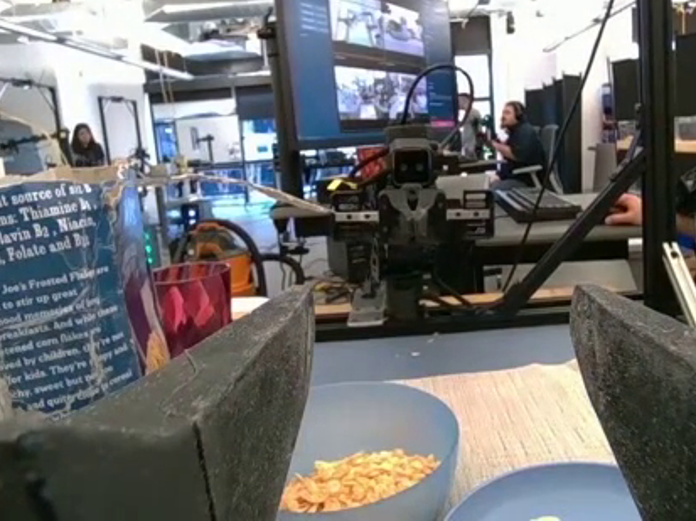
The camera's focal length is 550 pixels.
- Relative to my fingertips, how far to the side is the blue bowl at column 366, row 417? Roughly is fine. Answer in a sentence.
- The left/right displacement of the blue bowl at column 366, row 417 relative to the tool tip is 4 centimeters left.
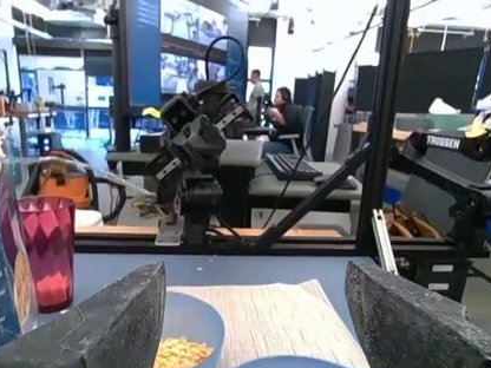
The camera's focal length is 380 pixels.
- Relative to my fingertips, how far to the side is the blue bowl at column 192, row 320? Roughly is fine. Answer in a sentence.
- The left/right displacement of the blue bowl at column 192, row 320 relative to the tool tip is 5 centimeters left.
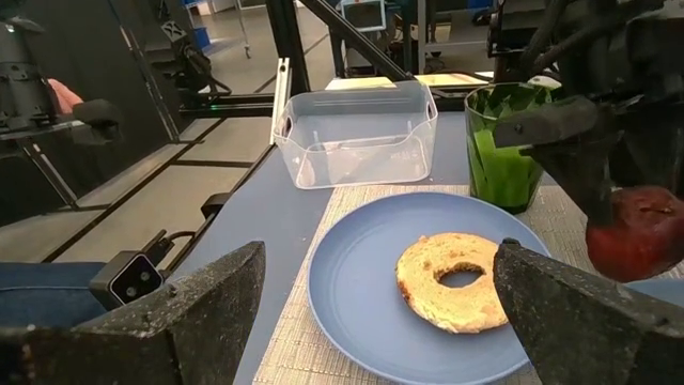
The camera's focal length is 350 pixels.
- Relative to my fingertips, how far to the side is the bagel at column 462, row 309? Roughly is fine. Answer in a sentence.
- The left/right displacement of the bagel relative to the tool tip is 7 centimeters right.
